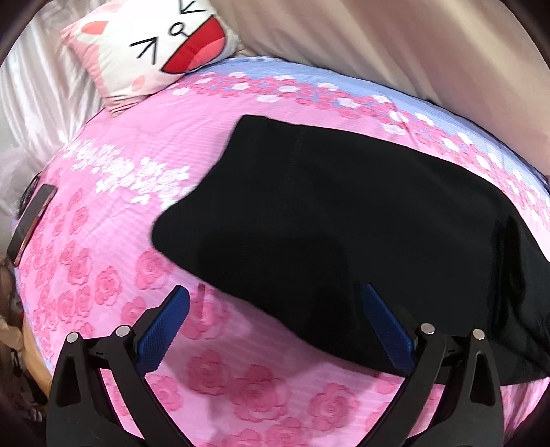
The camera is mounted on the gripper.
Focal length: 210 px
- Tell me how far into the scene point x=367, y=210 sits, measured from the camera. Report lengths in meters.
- About 0.15 m.
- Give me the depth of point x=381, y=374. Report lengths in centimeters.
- About 10 cm.
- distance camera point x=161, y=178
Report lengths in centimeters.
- About 19 cm.
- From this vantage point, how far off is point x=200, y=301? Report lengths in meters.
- About 0.13 m.
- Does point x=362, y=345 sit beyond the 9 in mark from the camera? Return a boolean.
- False
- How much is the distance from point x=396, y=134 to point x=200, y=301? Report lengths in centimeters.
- About 30 cm.
